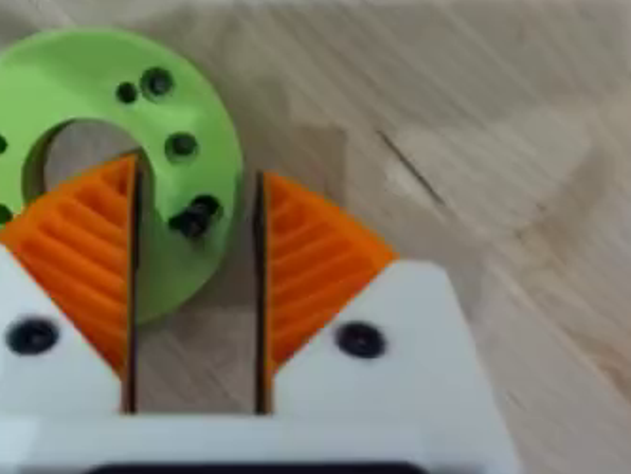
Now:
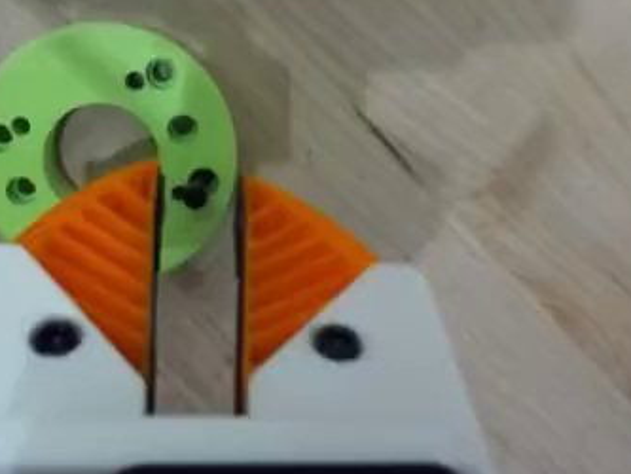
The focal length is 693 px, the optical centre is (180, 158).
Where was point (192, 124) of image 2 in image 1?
[192, 143]
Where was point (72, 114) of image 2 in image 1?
[57, 133]
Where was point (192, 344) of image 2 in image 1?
[190, 402]
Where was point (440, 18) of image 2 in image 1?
[478, 32]
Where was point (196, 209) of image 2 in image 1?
[195, 239]
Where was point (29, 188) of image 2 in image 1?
[6, 217]
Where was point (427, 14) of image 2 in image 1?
[463, 27]
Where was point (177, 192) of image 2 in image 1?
[174, 221]
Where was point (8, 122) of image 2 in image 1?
out of view
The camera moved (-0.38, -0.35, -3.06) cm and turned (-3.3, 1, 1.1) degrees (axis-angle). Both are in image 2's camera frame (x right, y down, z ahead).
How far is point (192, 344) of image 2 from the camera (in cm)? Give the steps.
Match in image 1: (190, 402)
Lens distortion: small
With the camera's turn undone = (190, 402) rotated by (3.3, -1, -1.1) degrees = (182, 358)
Parallax in y = 358 − 344 = 14 px
Pixels from centre = 358 − 158 = 200 px
Depth = (focal length × move down − pixels from centre × move ahead) ÷ parallax = (693 × (-0.35) − 200 × (-3.06)) ÷ 14 = (-242.55 − (-612)) ÷ 14 = 369.45 ÷ 14 = 26.4 cm
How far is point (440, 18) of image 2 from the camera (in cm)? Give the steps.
Match in image 1: (478, 32)
Lens distortion: small
With the camera's turn undone = (478, 32) rotated by (3.3, -1, -1.1) degrees = (465, -14)
Parallax in y = -14 − 18 = -32 px
Pixels from centre = -14 − 158 = -172 px
Depth = (focal length × move down − pixels from centre × move ahead) ÷ parallax = (693 × (-0.35) − (-172) × (-3.06)) ÷ (-32) = (-242.55 − 526.32) ÷ (-32) = -768.87 ÷ (-32) = 24.0 cm
